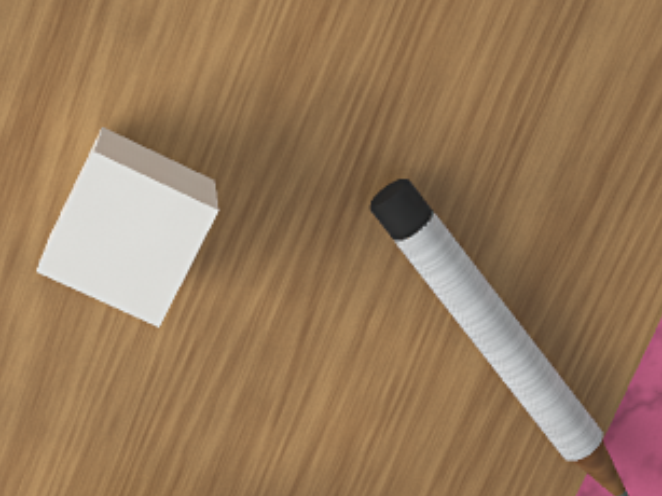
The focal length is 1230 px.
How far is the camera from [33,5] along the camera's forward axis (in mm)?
317

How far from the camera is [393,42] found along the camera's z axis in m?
0.331

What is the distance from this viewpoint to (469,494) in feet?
1.214

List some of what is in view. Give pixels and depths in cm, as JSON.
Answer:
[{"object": "marker", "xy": [494, 331], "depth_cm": 34.2}, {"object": "block", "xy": [130, 227], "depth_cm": 30.1}]

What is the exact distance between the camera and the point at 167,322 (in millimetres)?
344

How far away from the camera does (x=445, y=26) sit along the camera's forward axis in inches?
13.04

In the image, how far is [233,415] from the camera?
354 mm

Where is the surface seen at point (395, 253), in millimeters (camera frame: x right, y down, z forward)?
(18, 1, 347)

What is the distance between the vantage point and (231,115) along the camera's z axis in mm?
331

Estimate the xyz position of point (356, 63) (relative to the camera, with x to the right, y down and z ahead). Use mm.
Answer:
(7, -49, 331)

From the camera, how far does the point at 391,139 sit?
338 millimetres
